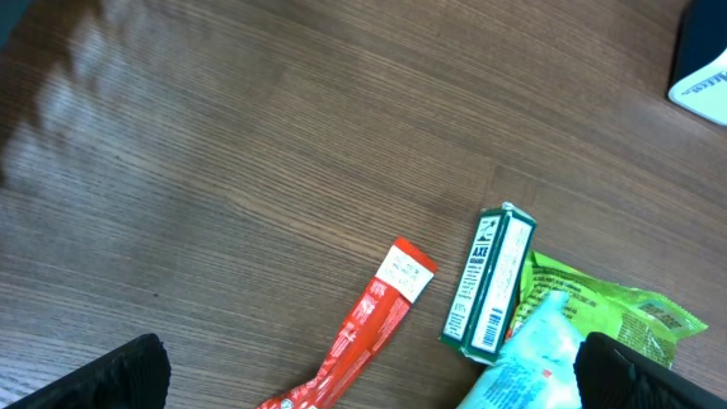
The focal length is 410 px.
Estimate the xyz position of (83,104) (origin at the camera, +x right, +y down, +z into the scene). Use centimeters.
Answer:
(-16.2, -5.8, 24.1)

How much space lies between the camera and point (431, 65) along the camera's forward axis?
29.9 cm

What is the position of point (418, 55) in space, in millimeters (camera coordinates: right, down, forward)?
(40, -108, 297)

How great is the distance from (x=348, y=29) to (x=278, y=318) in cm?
19.8

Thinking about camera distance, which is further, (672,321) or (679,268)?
(679,268)

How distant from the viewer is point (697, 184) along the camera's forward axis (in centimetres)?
34.8

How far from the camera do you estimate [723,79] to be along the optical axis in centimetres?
31.3

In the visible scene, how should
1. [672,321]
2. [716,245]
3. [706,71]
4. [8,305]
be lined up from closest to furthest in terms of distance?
[8,305] → [672,321] → [706,71] → [716,245]

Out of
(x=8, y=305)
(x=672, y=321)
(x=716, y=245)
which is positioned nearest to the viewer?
(x=8, y=305)

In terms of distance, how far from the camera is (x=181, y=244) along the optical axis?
0.801ft

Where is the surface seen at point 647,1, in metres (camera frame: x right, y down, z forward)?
(0.253, -0.181, 0.359)

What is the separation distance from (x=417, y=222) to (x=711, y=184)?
0.920 ft

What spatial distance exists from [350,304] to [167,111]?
163 mm

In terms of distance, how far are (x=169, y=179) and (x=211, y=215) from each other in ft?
0.105

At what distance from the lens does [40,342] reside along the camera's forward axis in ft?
0.726

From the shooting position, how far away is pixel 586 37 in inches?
13.29

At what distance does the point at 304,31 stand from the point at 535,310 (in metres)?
0.239

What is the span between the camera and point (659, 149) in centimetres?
34.2

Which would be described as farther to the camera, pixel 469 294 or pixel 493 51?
pixel 493 51

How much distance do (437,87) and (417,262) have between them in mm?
127

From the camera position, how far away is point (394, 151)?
0.284 m

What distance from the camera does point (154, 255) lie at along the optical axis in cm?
24.0

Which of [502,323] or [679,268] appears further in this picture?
[679,268]
